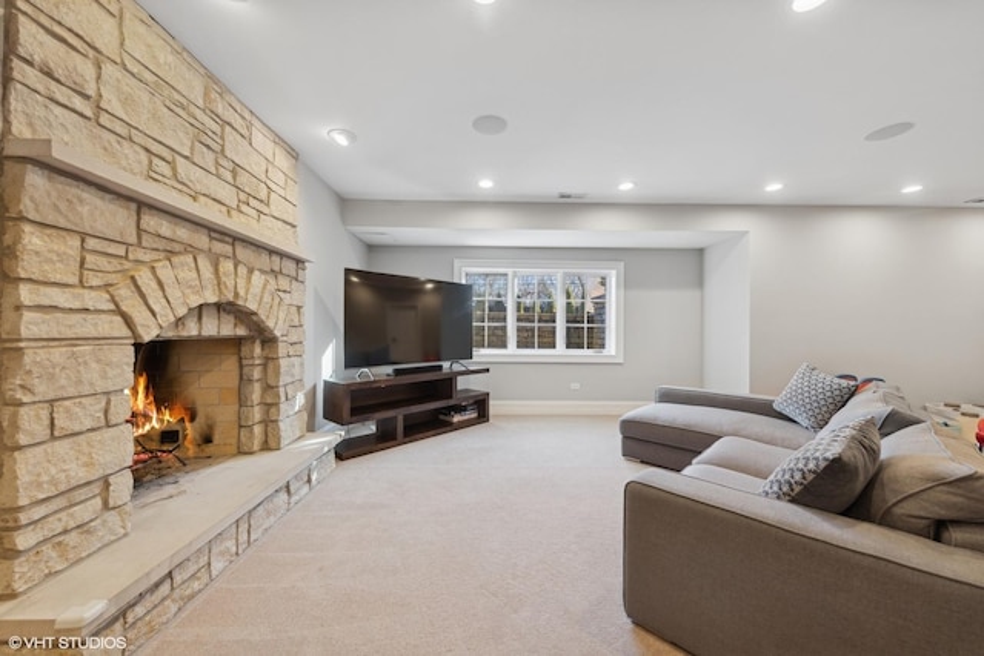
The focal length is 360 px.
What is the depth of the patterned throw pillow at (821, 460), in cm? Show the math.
Edge pixels: (776, 499), (874, 418)
True size: about 39.1 cm
Size in the image = sqrt((874 - 776)^2 + (499 - 418)^2) = 127 px
Distance = focal length * true size / size in the image = 360 * 39.1 / 127 = 110.8 cm
